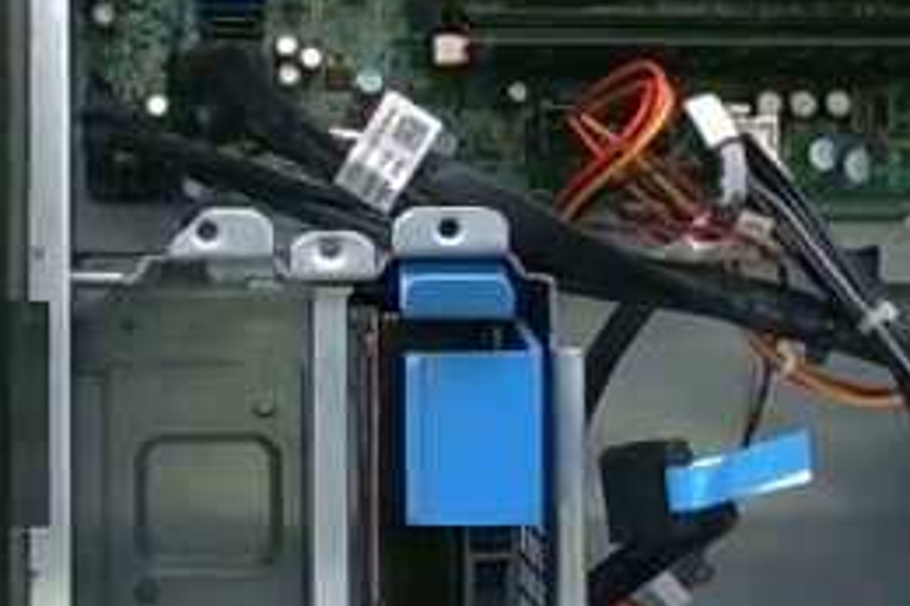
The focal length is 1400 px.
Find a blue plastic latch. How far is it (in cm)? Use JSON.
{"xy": [474, 401], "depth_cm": 21.0}
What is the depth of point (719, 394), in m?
0.372
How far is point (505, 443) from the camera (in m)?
0.210
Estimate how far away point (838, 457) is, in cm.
37.3
